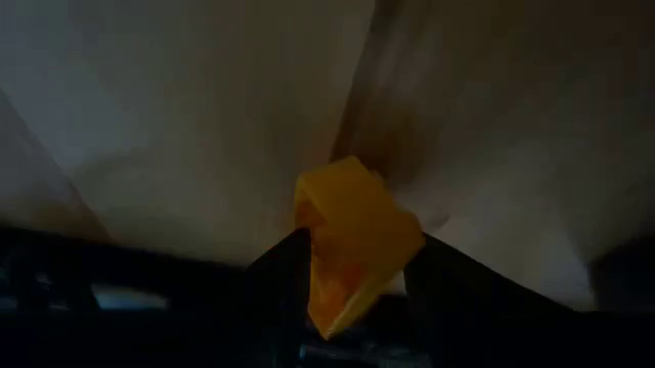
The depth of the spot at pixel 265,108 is 3 in.
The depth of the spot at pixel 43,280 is 6 in.
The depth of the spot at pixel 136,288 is 6 in.
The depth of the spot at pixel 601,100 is 3 in.
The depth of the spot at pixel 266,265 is 3 in.
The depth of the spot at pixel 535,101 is 3 in.
